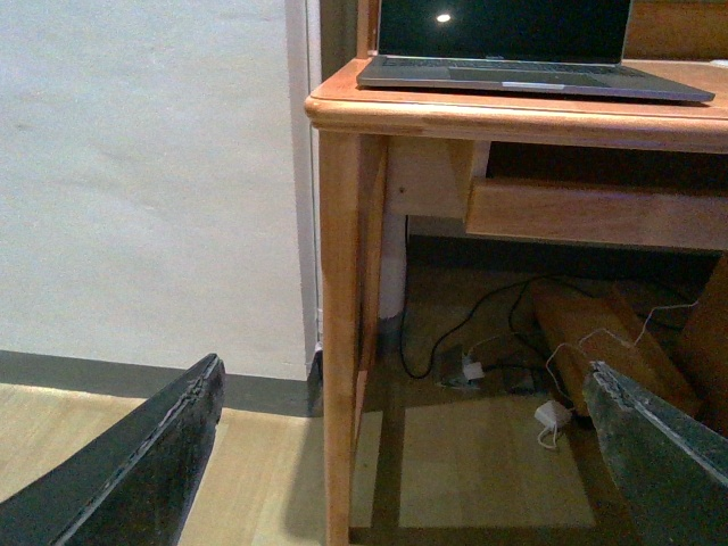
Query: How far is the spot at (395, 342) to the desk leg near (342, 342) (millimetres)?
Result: They're about 655 millimetres apart.
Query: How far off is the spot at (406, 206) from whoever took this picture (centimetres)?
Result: Estimated at 83.3 centimetres.
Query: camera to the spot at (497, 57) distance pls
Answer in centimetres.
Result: Roughly 59.6 centimetres.
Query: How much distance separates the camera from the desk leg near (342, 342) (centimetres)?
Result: Depth: 51.0 centimetres.
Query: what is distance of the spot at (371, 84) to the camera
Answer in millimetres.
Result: The spot at (371, 84) sits about 425 millimetres away.
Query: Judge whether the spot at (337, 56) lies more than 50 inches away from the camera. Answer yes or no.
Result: no
